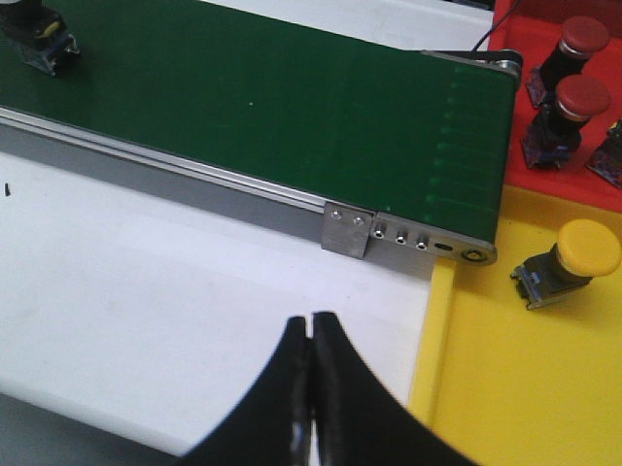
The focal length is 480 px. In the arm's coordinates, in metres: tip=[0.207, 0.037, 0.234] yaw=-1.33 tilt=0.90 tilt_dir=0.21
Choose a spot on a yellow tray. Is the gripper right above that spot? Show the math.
Yellow tray: pixel (517, 385)
Spot straight below the gripper: (307, 450)
Gap right in the picture ≈ 0.142 m
Gap up in the picture ≈ 0.038 m
Picture right, in the arm's axes = (cos(yaw), sin(yaw)) = (cos(-1.33), sin(-1.33)) = (0.238, -0.971)
Picture up, in the arm's axes = (-sin(yaw), cos(yaw)) = (0.971, 0.238)
Move = gap right × picture right + gap up × picture up = 0.142 × (0.238, -0.971) + 0.038 × (0.971, 0.238) = (0.071, -0.129) m
Target = tip + move = (0.207, 0.037) + (0.071, -0.129) = (0.278, -0.092) m
Distance to move = √(0.071² + (-0.129)²) = 0.147 m
Lined up (within 0.02 m)? 0.147 ≥ 0.02, so no
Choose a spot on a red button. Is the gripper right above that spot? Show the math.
Red button: pixel (584, 33)
Spot straight below the gripper: (307, 450)
Gap right in the picture ≈ 0.221 m
Gap up in the picture ≈ 0.290 m
Picture right, in the arm's axes = (cos(yaw), sin(yaw)) = (cos(-1.33), sin(-1.33)) = (0.238, -0.971)
Picture up, in the arm's axes = (-sin(yaw), cos(yaw)) = (0.971, 0.238)
Move = gap right × picture right + gap up × picture up = 0.221 × (0.238, -0.971) + 0.290 × (0.971, 0.238) = (0.334, -0.146) m
Target = tip + move = (0.207, 0.037) + (0.334, -0.146) = (0.541, -0.109) m
Distance to move = √(0.334² + (-0.146)²) = 0.365 m
Lined up (within 0.02 m)? 0.365 ≥ 0.02, so no
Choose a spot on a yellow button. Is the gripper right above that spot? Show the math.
Yellow button: pixel (588, 247)
Spot straight below the gripper: (307, 450)
Gap right in the picture ≈ 0.170 m
Gap up in the picture ≈ 0.102 m
Picture right, in the arm's axes = (cos(yaw), sin(yaw)) = (cos(-1.33), sin(-1.33)) = (0.238, -0.971)
Picture up, in the arm's axes = (-sin(yaw), cos(yaw)) = (0.971, 0.238)
Move = gap right × picture right + gap up × picture up = 0.170 × (0.238, -0.971) + 0.102 × (0.971, 0.238) = (0.140, -0.141) m
Target = tip + move = (0.207, 0.037) + (0.140, -0.141) = (0.347, -0.104) m
Distance to move = √(0.140² + (-0.141)²) = 0.199 m
Lined up (within 0.02 m)? 0.199 ≥ 0.02, so no
